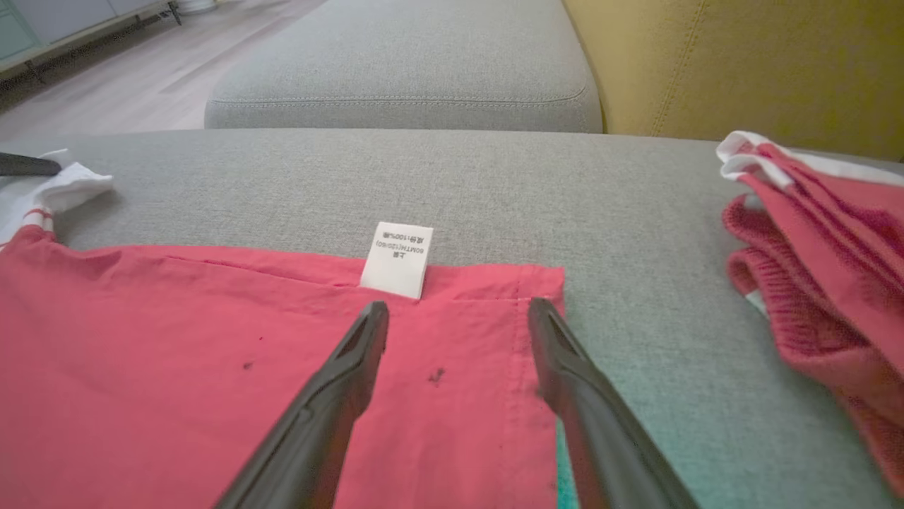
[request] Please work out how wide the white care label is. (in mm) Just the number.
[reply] 27
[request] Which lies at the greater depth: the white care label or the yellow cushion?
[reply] yellow cushion
